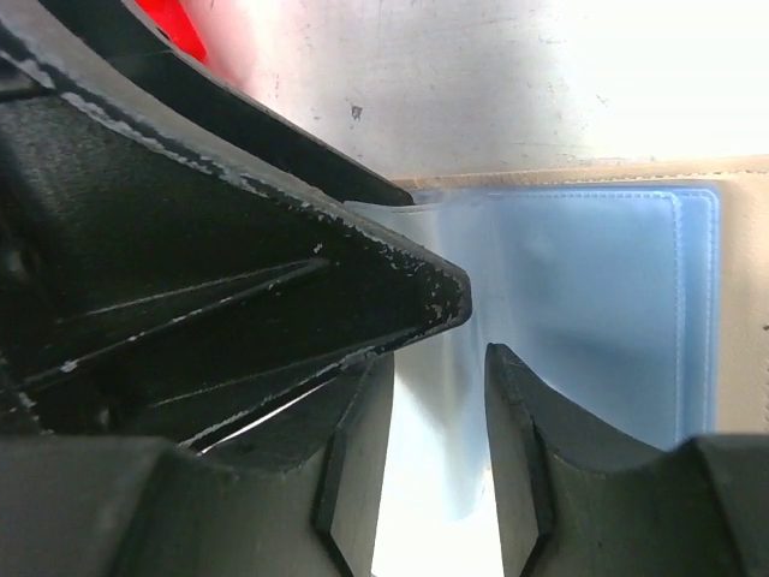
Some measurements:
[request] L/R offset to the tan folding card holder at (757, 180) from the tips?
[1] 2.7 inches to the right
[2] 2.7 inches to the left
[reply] 1
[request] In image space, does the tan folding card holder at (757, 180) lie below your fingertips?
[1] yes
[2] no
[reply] 2
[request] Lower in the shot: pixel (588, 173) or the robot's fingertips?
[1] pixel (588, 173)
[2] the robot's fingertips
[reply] 2
